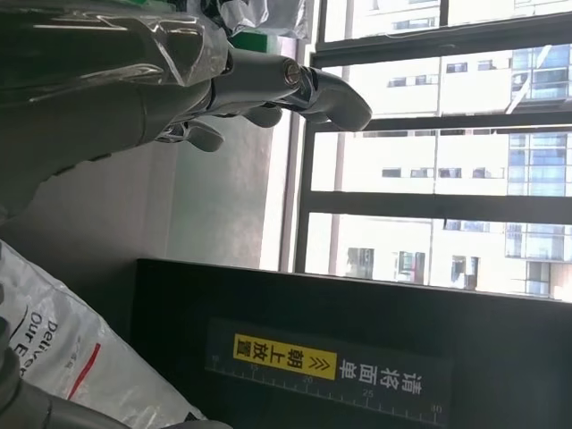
Depth estimate for the spot at (219, 394), please. [inches] No need to be exact. -> 12 in.
What is the range offset of the spot at (248, 285) behind the spot at (396, 358)? [inches] No need to be exact. -> 2 in.
What's the distance from my viewpoint to the spot at (339, 385)? [inches] No need to be exact. -> 11 in.
Say the depth of the spot at (535, 401). [inches] No need to be exact. -> 9 in.
How far off is the spot at (396, 358) from the spot at (201, 390)? [inches] No need to be exact. -> 6 in.
please estimate depth for the spot at (201, 390)
[inches] No need to be exact. -> 12 in.
What is the distance between the camera and the spot at (304, 393)? [inches] No need to be exact. -> 11 in.
Give me the direct distance from the spot at (304, 393) to the spot at (248, 285). [inches] No need to be exact. -> 4 in.
